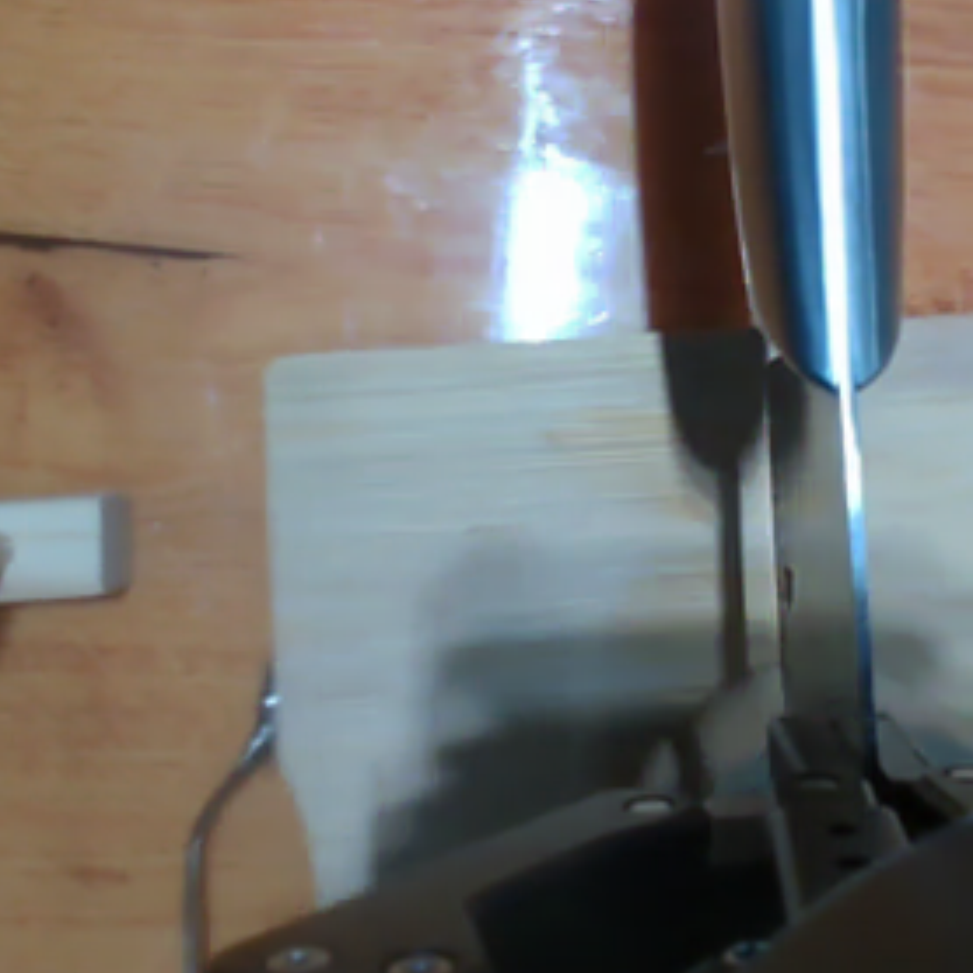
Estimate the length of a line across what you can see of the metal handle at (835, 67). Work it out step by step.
Actual span: about 1.9 cm
Edges: (727, 71), (898, 66)
Span in pixels = sqrt((898 - 727)^2 + (71 - 66)^2) = 171 px
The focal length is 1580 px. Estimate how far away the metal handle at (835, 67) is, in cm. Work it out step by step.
Depth = focal length * actual span / span in pixels = 1580 * 1.9 / 171 = 17.6 cm
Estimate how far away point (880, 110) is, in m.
0.178
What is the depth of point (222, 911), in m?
0.321
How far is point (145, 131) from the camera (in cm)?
32.8
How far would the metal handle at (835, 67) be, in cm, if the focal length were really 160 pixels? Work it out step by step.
Depth = focal length * actual span / span in pixels = 160 * 1.9 / 171 = 1.8 cm
